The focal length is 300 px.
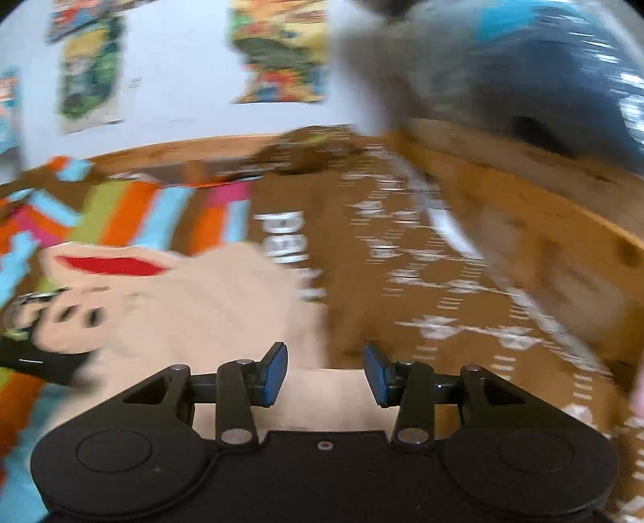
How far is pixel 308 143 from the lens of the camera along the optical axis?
2.023 ft

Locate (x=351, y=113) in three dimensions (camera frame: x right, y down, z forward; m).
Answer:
(0.069, -0.446, 0.729)

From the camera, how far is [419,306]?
0.31m

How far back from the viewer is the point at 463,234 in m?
0.45

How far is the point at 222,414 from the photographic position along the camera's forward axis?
0.208 feet

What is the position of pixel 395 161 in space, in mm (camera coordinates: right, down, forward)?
(146, -246, 590)

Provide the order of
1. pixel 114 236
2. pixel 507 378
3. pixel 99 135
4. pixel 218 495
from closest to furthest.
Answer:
pixel 218 495 < pixel 507 378 < pixel 114 236 < pixel 99 135

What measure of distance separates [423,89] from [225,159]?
0.49 m

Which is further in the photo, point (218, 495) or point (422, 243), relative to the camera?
point (422, 243)

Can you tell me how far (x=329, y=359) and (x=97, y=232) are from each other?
568 mm

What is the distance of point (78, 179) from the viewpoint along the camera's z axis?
51.7 cm

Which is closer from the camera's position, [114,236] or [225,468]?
[225,468]

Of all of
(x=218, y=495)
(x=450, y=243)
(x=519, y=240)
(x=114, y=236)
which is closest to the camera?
(x=218, y=495)

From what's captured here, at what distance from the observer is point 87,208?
51.4 centimetres

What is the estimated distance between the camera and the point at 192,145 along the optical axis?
2.151ft

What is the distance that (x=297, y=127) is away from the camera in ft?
2.40

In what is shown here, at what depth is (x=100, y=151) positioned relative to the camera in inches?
25.67

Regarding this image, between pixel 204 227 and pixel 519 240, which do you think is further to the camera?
pixel 204 227

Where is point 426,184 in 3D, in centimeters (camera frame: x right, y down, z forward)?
(21.0, -19.6, 58.7)

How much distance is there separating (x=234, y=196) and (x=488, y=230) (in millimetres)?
513

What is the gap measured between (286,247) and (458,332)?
0.34 metres

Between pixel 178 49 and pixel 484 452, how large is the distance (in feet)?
3.06

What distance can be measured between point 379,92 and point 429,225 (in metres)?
0.48
